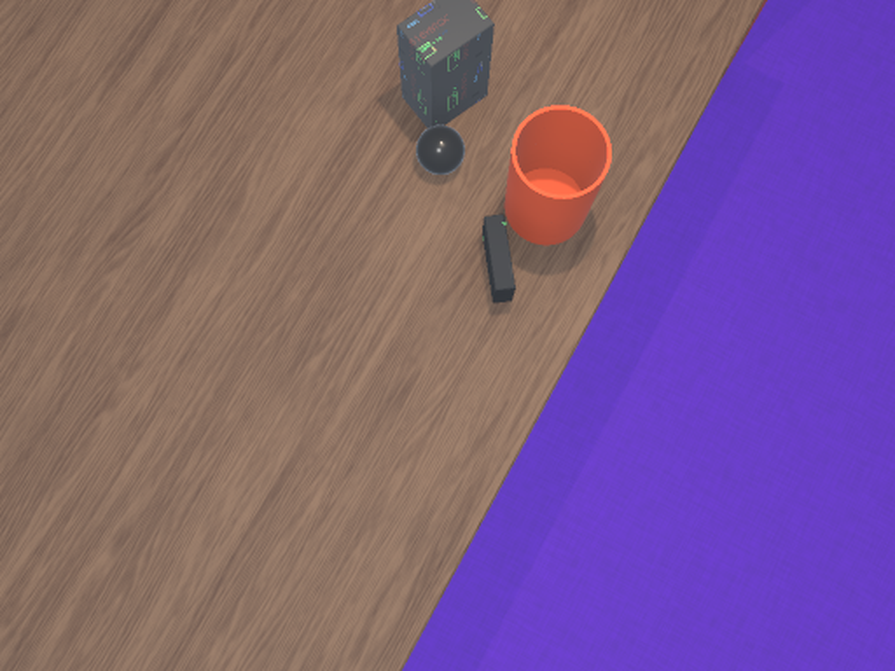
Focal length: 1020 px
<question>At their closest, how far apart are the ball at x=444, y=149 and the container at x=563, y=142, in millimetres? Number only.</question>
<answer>44</answer>
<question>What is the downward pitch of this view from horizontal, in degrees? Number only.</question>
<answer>77</answer>
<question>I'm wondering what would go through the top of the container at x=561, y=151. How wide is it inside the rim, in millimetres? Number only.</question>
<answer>70</answer>
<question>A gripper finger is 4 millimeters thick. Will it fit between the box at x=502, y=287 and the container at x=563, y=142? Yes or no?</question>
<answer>yes</answer>
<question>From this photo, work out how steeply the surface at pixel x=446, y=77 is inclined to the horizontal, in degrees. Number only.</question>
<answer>90</answer>
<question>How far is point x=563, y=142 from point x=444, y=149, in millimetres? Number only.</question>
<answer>101</answer>
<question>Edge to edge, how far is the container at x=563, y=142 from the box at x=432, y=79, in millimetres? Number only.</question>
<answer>76</answer>
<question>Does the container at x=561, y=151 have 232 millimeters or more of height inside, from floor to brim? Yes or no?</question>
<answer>no</answer>
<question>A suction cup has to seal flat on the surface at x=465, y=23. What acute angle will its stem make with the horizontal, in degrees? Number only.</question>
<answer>90</answer>
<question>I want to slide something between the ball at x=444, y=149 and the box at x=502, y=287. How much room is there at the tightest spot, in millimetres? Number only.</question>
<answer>56</answer>
